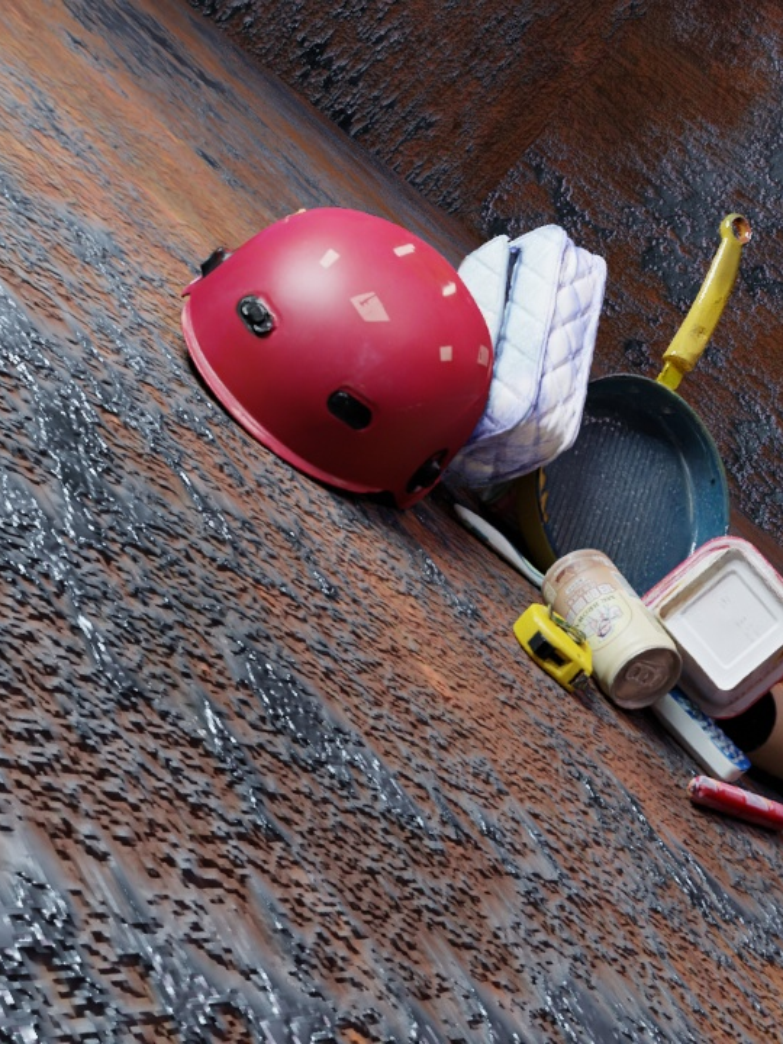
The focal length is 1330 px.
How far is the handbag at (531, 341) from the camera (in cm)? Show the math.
Endpoints: (533, 229), (517, 478)
Physical size ≈ 19.2 cm
Apparent size = √((533 - 517)² + (478 - 229)²) = 250 px
Distance = focal length × physical size / apparent size = 1330 × 19.2 / 250 = 102.1 cm
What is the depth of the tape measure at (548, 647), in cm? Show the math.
Endpoints: (521, 613), (586, 678)
Physical size ≈ 5.9 cm
Apparent size = √((586 - 521)² + (678 - 613)²) = 92 px
Distance = focal length × physical size / apparent size = 1330 × 5.9 / 92 = 85.3 cm
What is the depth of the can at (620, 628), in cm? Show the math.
Endpoints: (561, 557), (660, 698)
Physical size ≈ 12.1 cm
Apparent size = √((660 - 561)² + (698 - 557)²) = 172 px
Distance = focal length × physical size / apparent size = 1330 × 12.1 / 172 = 93.6 cm
